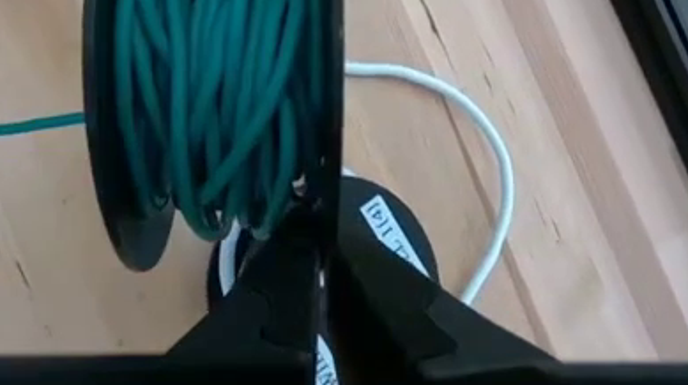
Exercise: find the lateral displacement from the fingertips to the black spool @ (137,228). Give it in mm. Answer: 33 millimetres left
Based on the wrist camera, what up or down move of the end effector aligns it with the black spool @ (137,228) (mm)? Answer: 7 millimetres up
